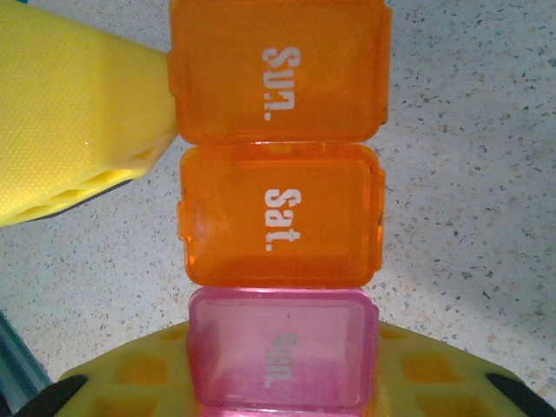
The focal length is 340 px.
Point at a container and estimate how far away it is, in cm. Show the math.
Pixel: (279, 218)
Edge pixels: (178, 215), (381, 215)
Span in pixels = 381 − 178 = 203 px
Physical span ≈ 4.1 cm
Depth = focal length × physical span ÷ span in pixels = 340 × 4.1 ÷ 203 = 6.9 cm
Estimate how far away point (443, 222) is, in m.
0.18
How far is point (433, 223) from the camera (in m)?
0.18
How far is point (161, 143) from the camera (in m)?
0.08
